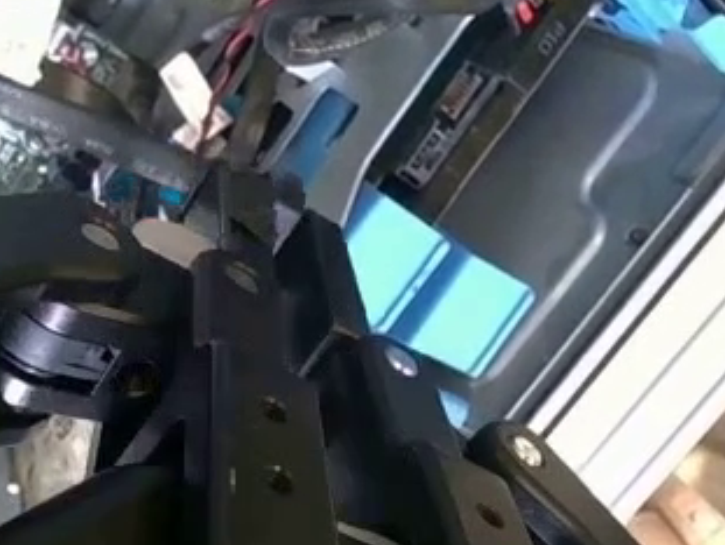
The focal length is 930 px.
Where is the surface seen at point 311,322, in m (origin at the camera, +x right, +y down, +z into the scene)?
(-0.007, 0.007, 0.128)

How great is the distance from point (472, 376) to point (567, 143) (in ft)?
0.256

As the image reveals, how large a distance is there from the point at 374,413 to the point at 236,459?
0.105ft

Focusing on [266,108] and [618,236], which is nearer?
[266,108]

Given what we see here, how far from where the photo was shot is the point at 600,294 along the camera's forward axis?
23.5 cm

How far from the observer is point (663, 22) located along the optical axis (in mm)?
229

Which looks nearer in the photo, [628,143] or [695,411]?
[628,143]

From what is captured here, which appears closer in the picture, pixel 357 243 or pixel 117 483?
pixel 117 483

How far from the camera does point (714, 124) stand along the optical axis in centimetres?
23.4

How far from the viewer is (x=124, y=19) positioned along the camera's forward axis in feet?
0.990

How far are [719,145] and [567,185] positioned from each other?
42mm

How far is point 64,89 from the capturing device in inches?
6.99

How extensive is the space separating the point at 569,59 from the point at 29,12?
0.552 feet

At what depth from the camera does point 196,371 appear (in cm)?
9.7

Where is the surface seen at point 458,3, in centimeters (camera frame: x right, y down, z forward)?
(1.4, -4.1, 14.5)

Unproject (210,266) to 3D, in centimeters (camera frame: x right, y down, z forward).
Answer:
(-1.9, -0.1, 11.6)

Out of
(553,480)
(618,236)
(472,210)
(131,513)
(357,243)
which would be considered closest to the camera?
(131,513)

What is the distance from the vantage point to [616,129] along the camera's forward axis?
0.258 meters

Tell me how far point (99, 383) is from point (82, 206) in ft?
0.072

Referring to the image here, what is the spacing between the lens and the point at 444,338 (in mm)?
223

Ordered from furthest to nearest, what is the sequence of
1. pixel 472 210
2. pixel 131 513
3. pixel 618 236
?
pixel 472 210, pixel 618 236, pixel 131 513

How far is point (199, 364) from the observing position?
3.82 inches

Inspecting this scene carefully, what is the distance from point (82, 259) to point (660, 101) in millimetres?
190
